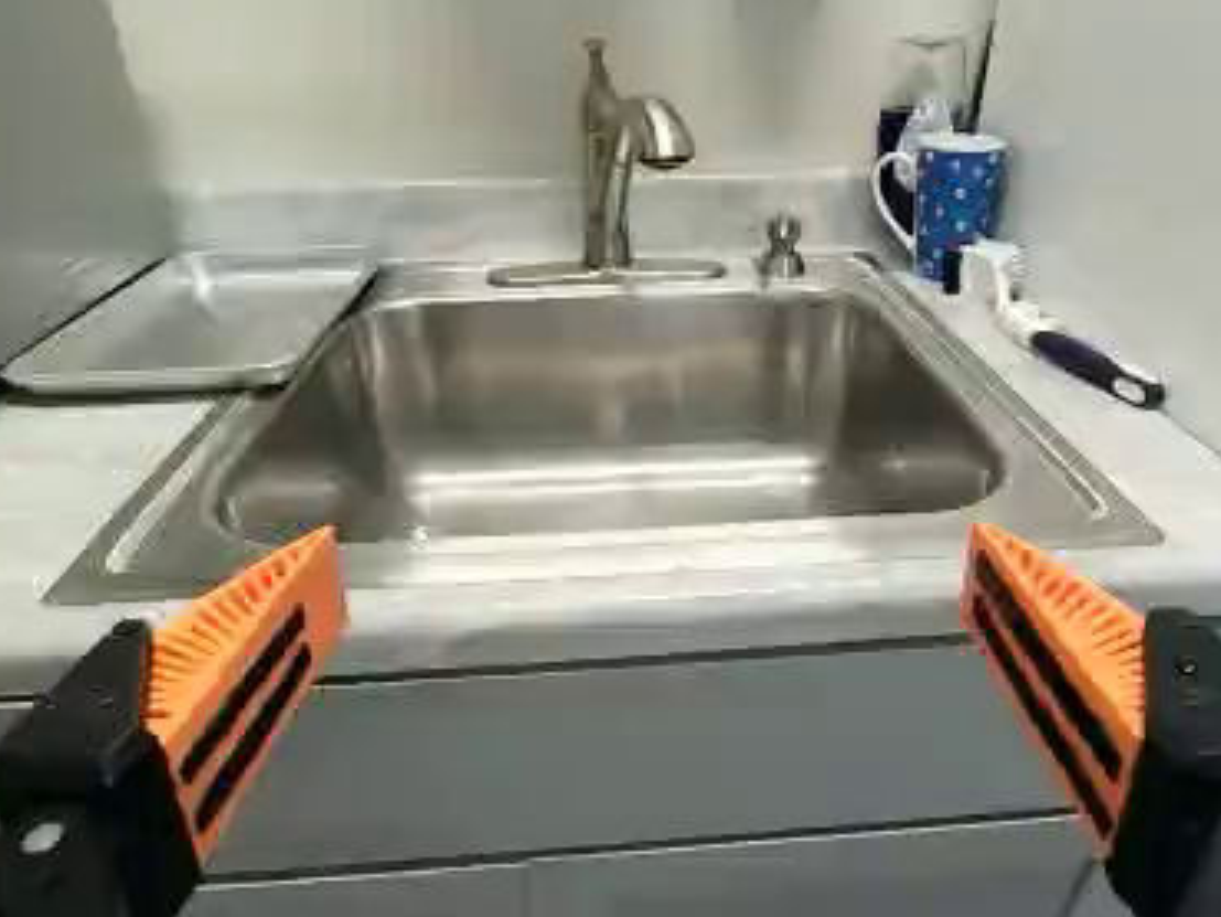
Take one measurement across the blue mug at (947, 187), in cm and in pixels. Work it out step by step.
Real span ~ 12.7 cm
Endpoints: (913, 136), (981, 238)
Span in pixels = sqrt((981 - 913)**2 + (238 - 136)**2) = 123 px
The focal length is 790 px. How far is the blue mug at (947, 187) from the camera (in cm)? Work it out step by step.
Distance = focal length * real span / span in pixels = 790 * 12.7 / 123 = 81.6 cm
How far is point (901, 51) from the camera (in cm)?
88.4
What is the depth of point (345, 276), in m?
0.88
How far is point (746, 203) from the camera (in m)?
0.94
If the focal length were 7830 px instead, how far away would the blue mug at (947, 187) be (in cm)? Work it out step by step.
Distance = focal length * real span / span in pixels = 7830 * 12.7 / 123 = 808.5 cm
